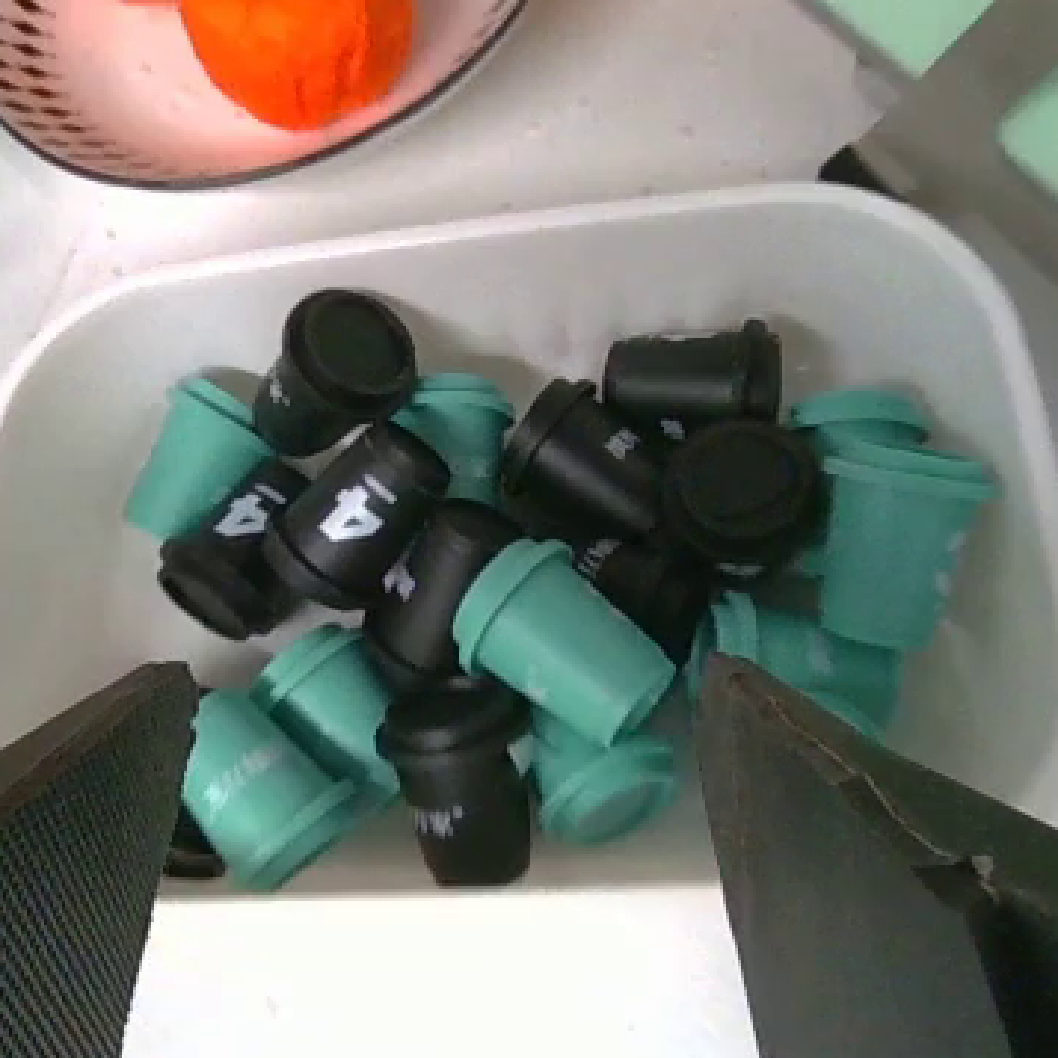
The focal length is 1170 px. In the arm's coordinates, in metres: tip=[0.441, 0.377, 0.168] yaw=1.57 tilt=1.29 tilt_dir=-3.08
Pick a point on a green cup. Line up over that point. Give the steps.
Green cup: pixel (537, 626)
Spot straight below the gripper: (538, 855)
Offset right in the image: about 0.006 m
Offset up in the image: about 0.043 m
Image right, in the arm's axes = (cos(yaw), sin(yaw)) = (cos(1.57), sin(1.57)) = (0.001, 1.000)
Image up, in the arm's axes = (-sin(yaw), cos(yaw)) = (-1.000, 0.001)
Move = offset right * image right + offset up * image up = 0.006 * (0.001, 1.000) + 0.043 * (-1.000, 0.001) = (-0.043, 0.006) m
Target = tip + move = (0.441, 0.377) + (-0.043, 0.006) = (0.398, 0.383) m
Length of the move = sqrt((-0.043)^2 + 0.006^2) = 0.043 m
Lined up already (within 0.02 m)? 0.043 >= 0.02, so no
